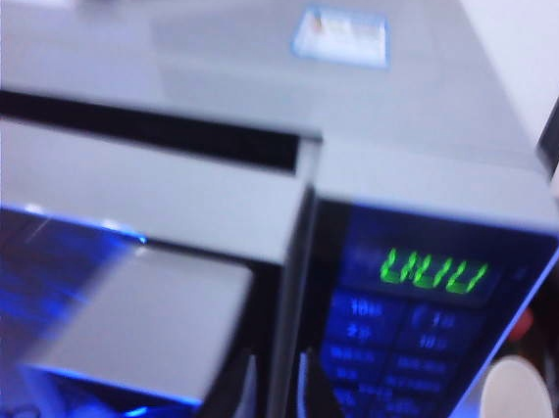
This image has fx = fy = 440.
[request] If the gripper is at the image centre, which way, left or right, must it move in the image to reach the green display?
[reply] right
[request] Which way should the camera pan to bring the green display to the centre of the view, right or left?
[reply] right
